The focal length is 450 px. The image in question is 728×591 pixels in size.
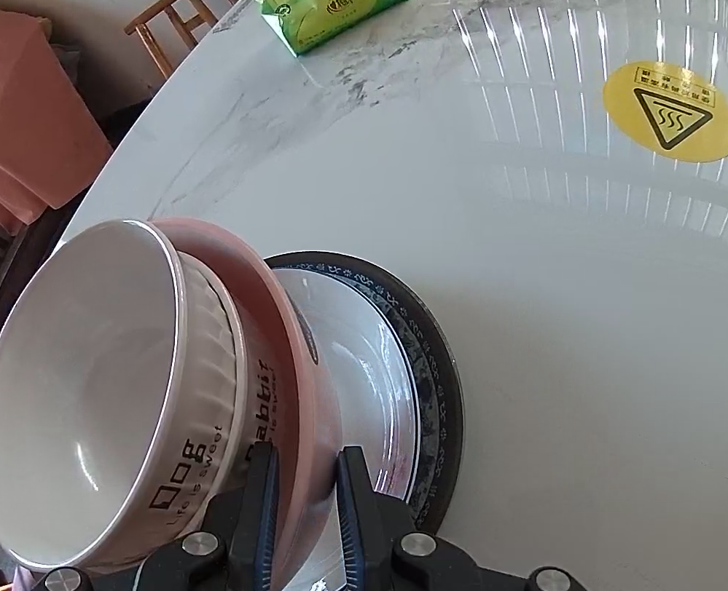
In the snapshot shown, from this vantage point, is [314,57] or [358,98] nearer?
[358,98]

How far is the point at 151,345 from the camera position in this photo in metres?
0.154

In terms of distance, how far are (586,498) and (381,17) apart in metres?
0.441

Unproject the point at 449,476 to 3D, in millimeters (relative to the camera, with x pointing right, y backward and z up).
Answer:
(35, -161, -69)

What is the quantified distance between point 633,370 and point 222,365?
176 millimetres

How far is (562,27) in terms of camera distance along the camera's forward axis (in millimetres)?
293

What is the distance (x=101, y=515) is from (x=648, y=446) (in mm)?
226

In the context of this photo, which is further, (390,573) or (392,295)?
(392,295)

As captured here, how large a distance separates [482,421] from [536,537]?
2.36 inches

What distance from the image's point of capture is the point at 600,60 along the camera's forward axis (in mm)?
264

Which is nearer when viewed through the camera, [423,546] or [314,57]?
[423,546]

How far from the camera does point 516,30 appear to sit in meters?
0.311

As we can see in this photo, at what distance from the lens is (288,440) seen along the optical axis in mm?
117

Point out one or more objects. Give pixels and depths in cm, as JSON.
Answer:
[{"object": "pink bowl", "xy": [287, 345], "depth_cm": 12.4}, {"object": "plate", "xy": [421, 374], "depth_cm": 17.7}, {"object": "white bowl", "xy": [86, 396], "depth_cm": 15.3}]

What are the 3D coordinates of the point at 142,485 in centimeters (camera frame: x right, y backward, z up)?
(-4.9, -8.4, -4.2)

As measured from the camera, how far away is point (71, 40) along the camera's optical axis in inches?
64.11

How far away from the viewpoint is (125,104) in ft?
6.940

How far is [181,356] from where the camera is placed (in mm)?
96
